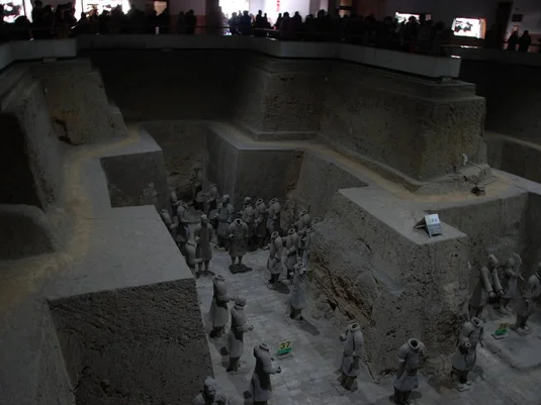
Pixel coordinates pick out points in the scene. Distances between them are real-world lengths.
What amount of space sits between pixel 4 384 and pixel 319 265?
4.86 meters

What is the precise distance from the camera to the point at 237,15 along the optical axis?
12.1 metres

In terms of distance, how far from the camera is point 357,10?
13602 mm

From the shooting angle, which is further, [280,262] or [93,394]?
[280,262]

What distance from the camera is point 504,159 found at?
11.0 m

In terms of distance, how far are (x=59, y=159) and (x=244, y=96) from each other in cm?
491

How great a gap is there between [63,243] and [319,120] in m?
6.41

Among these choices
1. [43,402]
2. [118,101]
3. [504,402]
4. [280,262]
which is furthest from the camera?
[118,101]

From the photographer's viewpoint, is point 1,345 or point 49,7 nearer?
point 1,345

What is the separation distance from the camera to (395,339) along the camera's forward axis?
5929mm

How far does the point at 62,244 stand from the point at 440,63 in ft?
19.4

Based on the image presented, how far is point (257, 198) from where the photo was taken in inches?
379

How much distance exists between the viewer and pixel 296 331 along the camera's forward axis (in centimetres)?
664

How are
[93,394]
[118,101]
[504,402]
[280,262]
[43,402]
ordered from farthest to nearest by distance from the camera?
[118,101], [280,262], [504,402], [93,394], [43,402]

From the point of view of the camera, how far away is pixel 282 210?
9821 millimetres

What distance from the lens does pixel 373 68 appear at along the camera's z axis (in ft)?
28.9

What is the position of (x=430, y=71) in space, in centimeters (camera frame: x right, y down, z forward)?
(246, -203, 753)

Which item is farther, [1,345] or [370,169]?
[370,169]

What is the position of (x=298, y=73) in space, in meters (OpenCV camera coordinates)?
(0.57, -2.63, 9.83)

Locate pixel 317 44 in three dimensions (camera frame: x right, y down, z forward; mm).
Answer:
(932, -3168, 9736)

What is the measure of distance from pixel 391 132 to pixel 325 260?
2.49m

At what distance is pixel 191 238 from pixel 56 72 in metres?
3.82

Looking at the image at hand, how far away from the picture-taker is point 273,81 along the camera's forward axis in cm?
979
